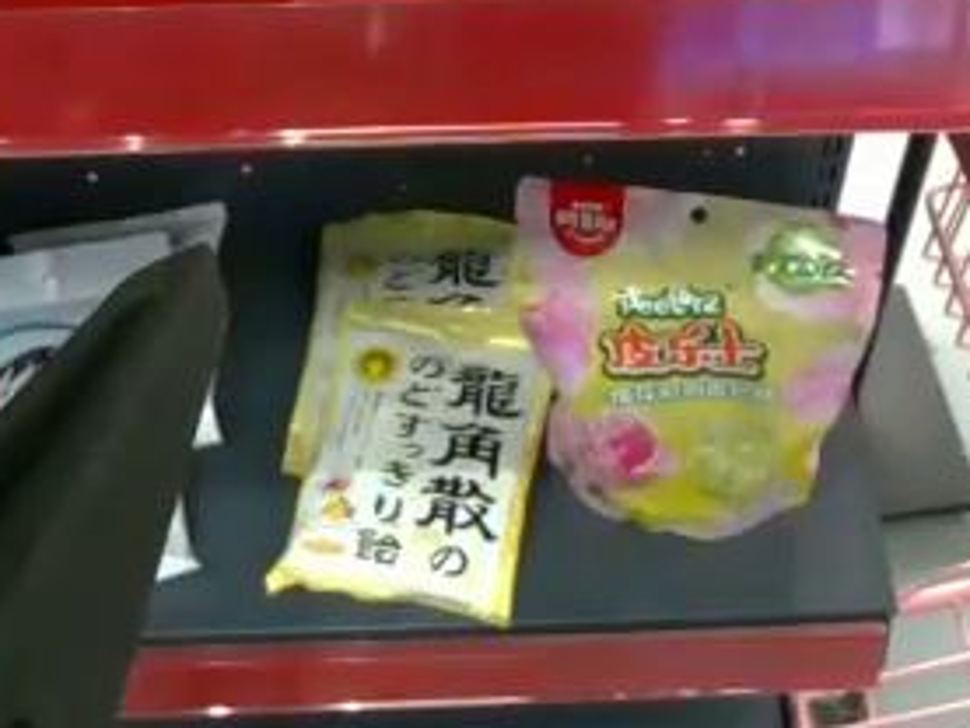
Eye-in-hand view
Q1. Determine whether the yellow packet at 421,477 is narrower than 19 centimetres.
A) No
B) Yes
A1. B

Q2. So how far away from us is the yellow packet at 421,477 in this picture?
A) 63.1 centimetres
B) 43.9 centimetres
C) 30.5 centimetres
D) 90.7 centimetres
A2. A

